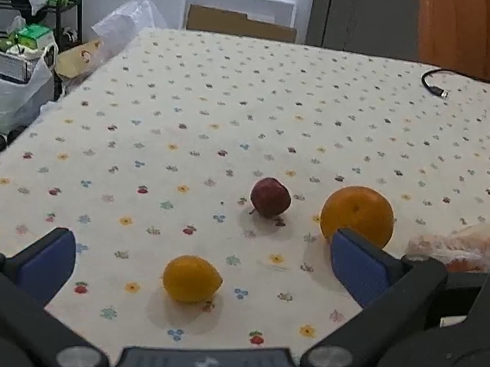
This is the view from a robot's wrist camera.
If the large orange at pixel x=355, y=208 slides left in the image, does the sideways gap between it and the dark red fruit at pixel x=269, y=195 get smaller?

yes

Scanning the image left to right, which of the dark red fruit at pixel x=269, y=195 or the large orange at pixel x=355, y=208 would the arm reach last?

the large orange

